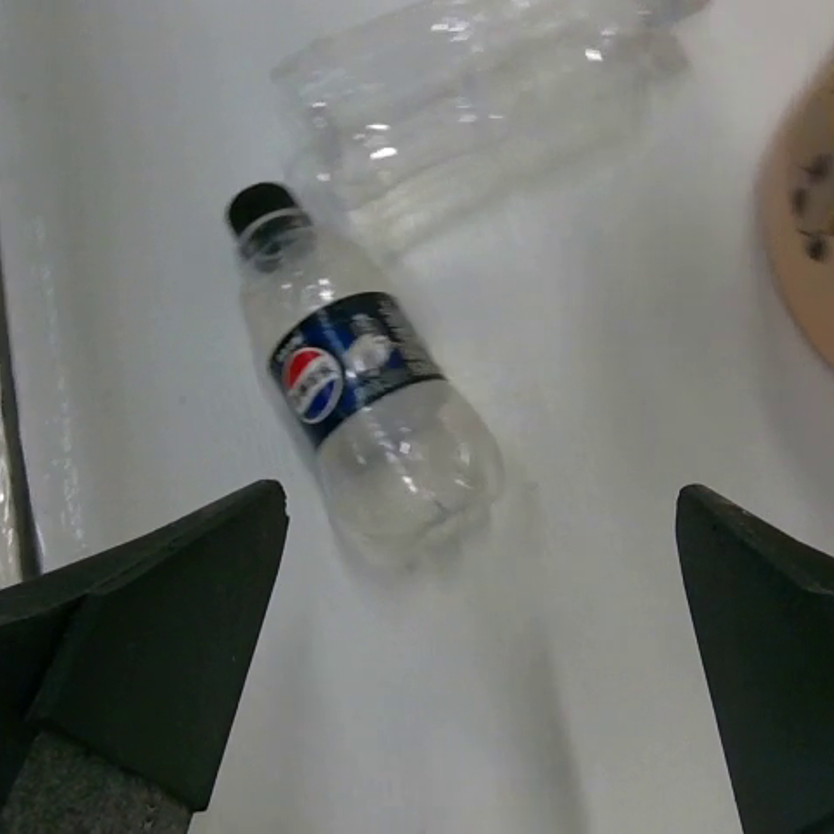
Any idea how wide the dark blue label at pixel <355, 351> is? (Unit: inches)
~2.0 in

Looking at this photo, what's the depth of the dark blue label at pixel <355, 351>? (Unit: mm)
~235 mm

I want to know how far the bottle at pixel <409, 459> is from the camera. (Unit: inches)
~9.1 in

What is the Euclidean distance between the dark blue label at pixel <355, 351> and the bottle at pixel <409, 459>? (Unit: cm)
~4.2 cm

